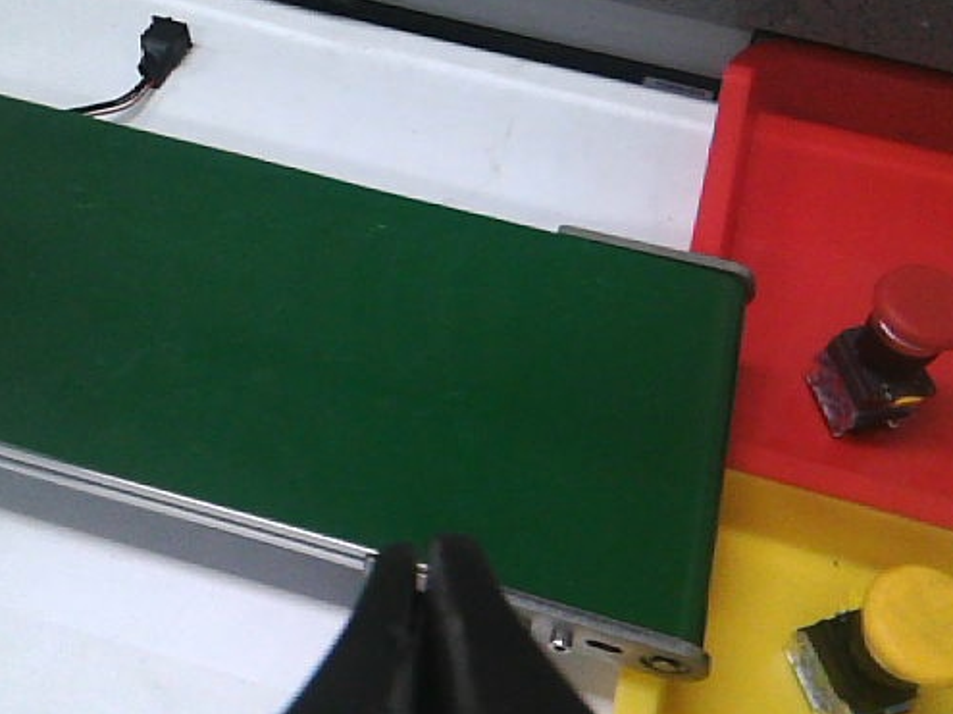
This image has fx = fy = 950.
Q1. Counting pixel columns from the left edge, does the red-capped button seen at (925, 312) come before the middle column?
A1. No.

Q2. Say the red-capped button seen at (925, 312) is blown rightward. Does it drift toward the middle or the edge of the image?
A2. The edge.

